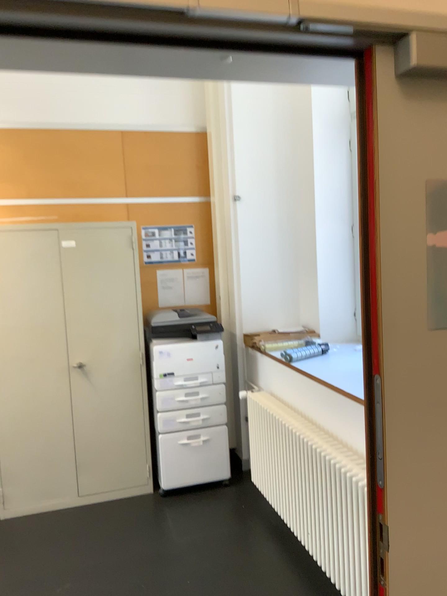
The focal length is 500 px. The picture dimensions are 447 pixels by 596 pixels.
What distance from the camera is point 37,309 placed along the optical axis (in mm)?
3244

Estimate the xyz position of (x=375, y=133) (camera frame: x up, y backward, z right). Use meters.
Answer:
(0.30, -0.95, 0.29)

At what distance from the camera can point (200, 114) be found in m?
3.96

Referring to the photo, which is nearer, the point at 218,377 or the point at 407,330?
the point at 407,330

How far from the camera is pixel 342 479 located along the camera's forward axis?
2123 mm

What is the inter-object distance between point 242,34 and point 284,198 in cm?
295

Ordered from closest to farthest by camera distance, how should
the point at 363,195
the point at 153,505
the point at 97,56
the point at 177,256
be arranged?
the point at 97,56, the point at 363,195, the point at 153,505, the point at 177,256

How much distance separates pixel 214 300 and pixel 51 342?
131 centimetres

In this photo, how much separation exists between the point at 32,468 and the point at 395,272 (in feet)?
9.99

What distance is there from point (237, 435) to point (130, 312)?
1153 mm

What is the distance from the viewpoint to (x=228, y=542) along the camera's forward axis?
283cm

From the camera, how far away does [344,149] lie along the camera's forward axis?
354 cm

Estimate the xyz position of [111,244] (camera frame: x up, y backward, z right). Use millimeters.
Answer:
(314, -3344, -739)

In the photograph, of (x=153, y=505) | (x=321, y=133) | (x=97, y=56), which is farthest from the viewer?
(x=321, y=133)

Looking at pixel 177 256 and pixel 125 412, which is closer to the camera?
pixel 125 412

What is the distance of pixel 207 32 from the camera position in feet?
2.78

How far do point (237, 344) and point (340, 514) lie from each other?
1688mm

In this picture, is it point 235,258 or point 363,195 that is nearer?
point 363,195

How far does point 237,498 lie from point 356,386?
4.33ft

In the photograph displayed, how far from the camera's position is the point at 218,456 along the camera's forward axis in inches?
138

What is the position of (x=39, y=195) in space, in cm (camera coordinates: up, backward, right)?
(71, -369, -135)

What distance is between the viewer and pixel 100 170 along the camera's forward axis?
3.79 meters

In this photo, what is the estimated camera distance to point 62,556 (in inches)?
110
